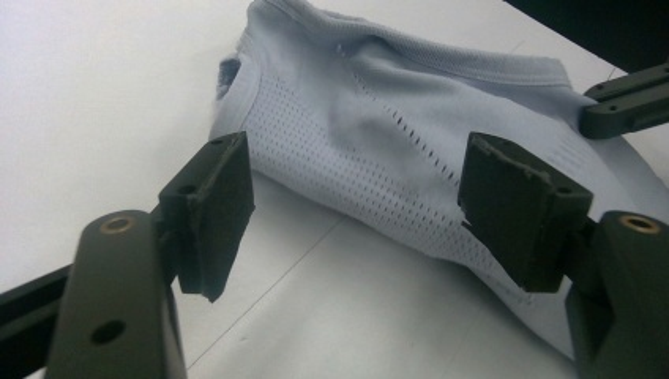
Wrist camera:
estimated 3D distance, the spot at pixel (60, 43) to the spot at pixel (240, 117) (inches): 6.0
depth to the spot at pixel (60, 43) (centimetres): 22.5
